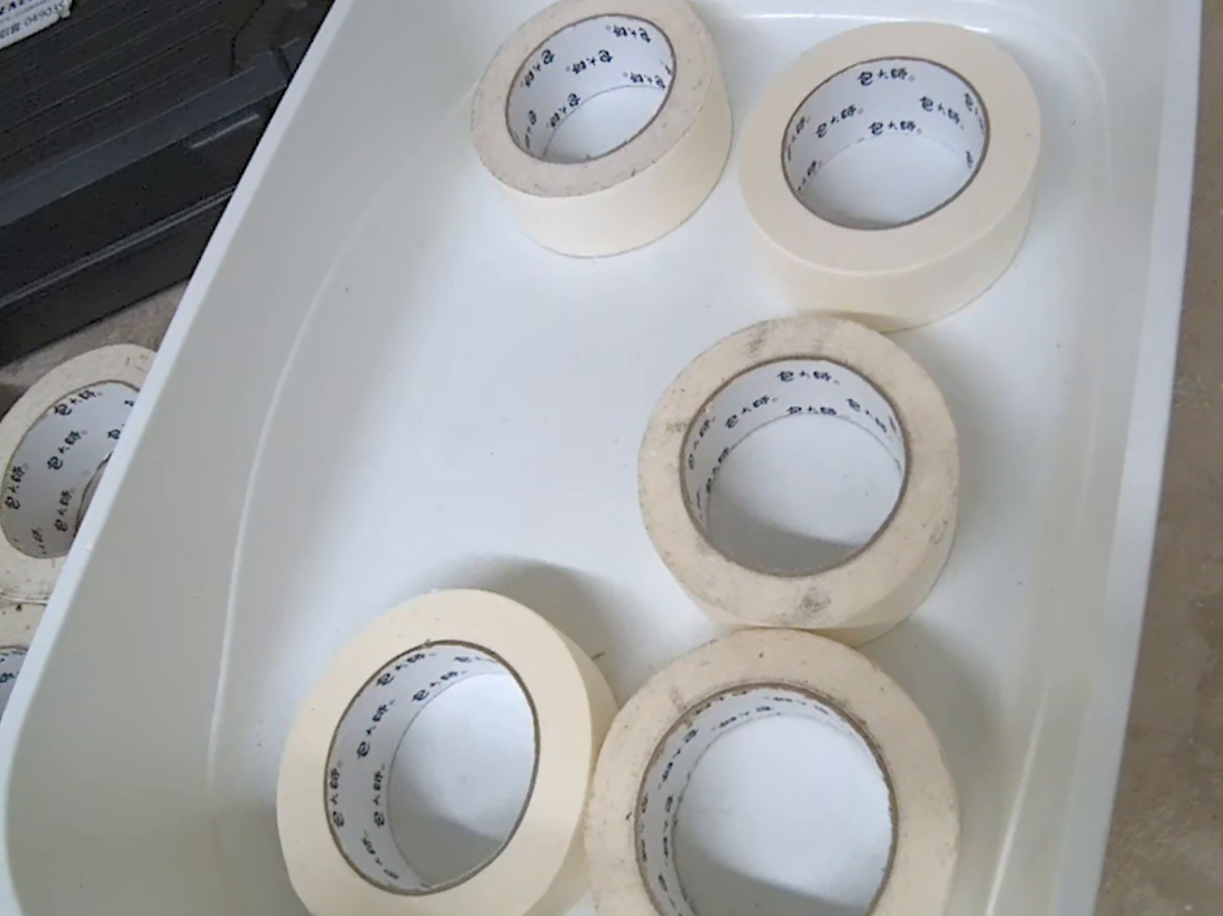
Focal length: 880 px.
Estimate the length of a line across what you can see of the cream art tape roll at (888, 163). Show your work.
True span ≈ 11.5 cm
Edges: (741, 154), (1032, 192)
Apparent span = √((1032 - 741)² + (192 - 154)²) = 293 px
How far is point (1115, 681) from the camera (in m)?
0.211
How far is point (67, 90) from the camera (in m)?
0.411
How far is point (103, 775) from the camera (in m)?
0.299
